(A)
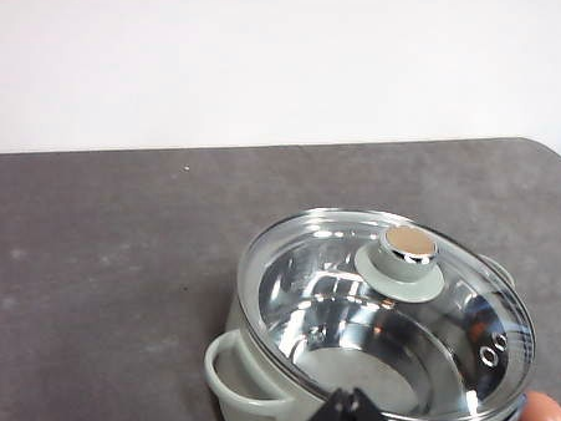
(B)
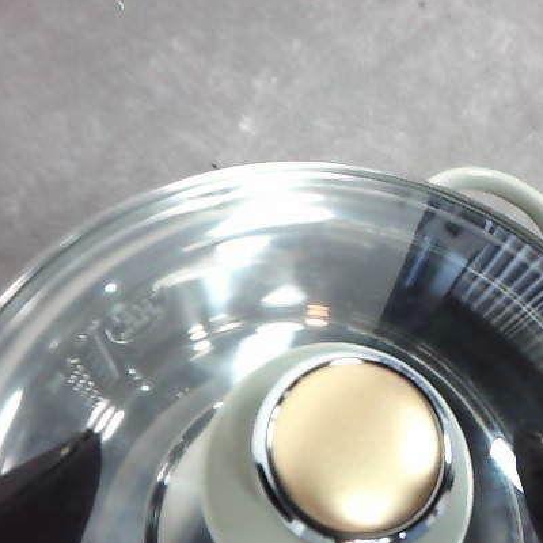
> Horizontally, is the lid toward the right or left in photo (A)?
Right.
